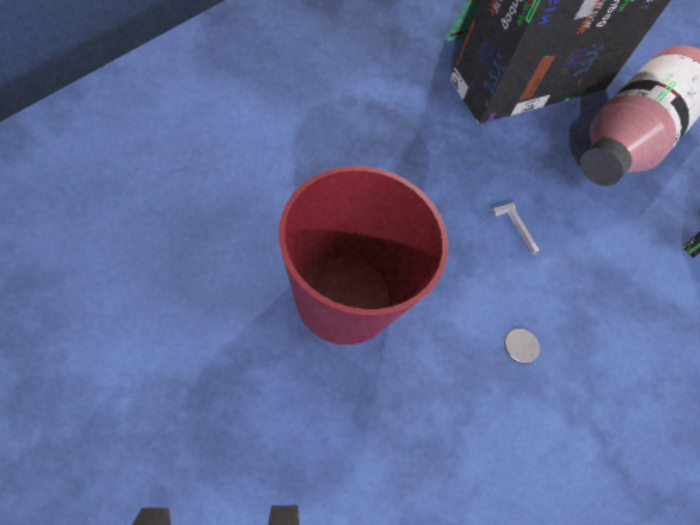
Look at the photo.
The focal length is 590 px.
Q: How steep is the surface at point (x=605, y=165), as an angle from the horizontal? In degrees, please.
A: Roughly 90°.
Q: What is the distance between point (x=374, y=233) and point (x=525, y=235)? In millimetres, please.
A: Roughly 115 mm.
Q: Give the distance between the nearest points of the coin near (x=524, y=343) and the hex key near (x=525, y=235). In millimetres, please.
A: Roughly 56 mm.
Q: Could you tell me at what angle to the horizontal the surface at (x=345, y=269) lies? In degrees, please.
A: Roughly 0°.
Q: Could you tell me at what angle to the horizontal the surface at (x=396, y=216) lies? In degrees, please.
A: Roughly 80°.
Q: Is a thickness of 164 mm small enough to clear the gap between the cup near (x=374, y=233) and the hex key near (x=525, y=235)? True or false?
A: False.
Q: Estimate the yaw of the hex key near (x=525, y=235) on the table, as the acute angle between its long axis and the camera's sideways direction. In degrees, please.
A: Roughly 68°.
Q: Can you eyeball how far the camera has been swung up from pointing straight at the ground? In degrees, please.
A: Roughly 29°.
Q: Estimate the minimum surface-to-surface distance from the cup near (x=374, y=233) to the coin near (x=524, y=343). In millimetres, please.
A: Roughly 71 mm.
